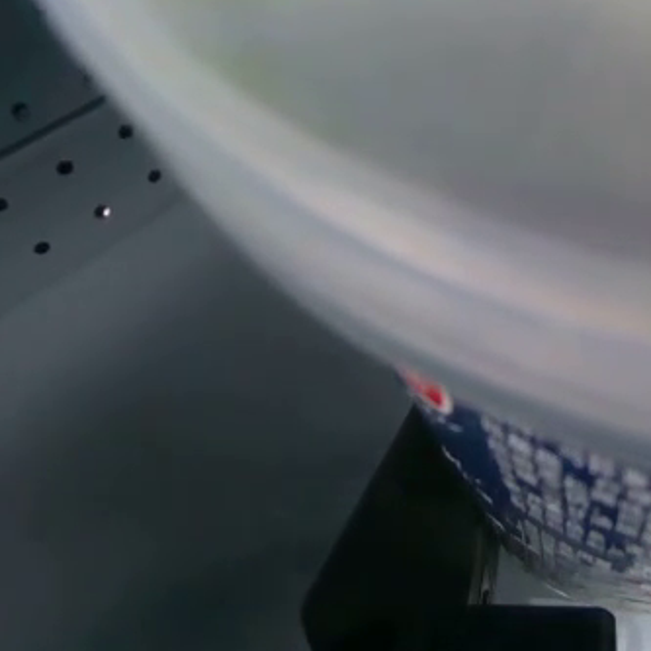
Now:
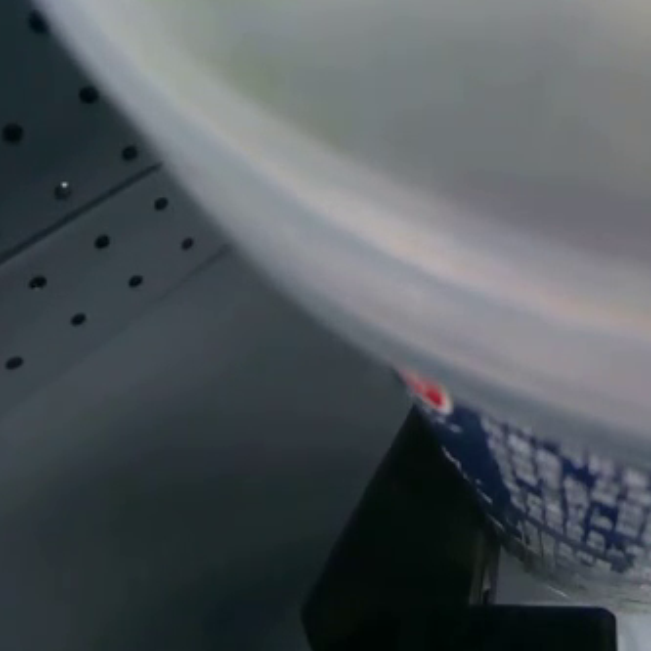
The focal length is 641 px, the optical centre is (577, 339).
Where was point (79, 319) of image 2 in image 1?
[42, 248]
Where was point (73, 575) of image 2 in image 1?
[36, 496]
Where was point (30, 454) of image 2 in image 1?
out of view
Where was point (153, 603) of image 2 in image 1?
[117, 524]
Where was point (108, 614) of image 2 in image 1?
[72, 534]
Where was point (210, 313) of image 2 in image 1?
[178, 248]
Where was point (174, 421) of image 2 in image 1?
[141, 351]
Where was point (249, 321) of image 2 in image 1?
[218, 256]
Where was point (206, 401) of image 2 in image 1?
[173, 332]
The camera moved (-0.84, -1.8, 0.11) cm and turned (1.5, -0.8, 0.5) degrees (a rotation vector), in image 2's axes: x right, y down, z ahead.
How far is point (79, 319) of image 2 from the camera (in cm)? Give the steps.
Match in image 1: (42, 248)
Lens distortion: too large to triangulate
Depth ≈ 22.9 cm
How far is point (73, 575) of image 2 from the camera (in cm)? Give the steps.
Match in image 1: (36, 496)
Lens distortion: too large to triangulate
Depth ≈ 19.6 cm
